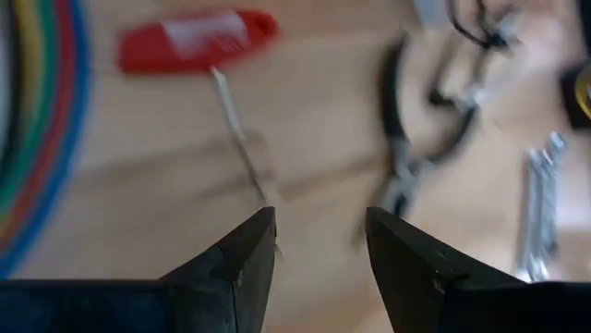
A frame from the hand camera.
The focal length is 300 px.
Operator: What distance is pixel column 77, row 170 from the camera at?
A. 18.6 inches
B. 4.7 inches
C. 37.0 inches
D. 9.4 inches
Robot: B
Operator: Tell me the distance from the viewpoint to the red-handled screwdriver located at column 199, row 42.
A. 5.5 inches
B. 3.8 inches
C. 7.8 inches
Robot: A
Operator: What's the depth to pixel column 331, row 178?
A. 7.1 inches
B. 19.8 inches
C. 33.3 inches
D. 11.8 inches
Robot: A
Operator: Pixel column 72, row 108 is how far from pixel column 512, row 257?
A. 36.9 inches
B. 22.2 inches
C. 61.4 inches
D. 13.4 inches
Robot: D
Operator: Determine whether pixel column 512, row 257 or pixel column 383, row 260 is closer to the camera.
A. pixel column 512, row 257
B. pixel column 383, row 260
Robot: B
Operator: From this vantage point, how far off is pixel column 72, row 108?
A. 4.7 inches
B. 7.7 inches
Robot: A
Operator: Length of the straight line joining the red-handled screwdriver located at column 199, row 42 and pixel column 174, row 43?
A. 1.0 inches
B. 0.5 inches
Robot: B
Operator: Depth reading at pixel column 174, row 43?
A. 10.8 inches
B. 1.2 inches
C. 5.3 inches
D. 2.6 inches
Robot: C
